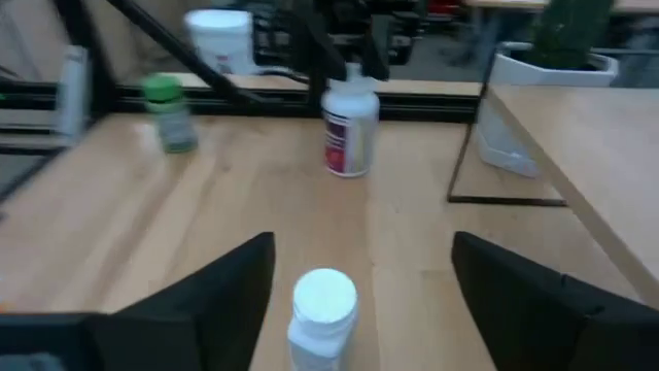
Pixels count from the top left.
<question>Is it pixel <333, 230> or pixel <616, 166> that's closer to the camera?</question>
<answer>pixel <616, 166></answer>
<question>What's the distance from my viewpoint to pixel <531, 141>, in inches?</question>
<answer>9.3</answer>
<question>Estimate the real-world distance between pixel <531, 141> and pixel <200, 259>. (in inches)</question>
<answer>12.0</answer>
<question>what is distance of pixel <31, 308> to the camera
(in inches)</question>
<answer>11.1</answer>
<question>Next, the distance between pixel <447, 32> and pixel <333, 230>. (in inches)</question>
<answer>176.8</answer>
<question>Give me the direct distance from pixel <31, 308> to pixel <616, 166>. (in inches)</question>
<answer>18.0</answer>
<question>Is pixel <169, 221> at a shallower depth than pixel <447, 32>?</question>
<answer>Yep</answer>
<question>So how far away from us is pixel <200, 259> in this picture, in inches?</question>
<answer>12.9</answer>
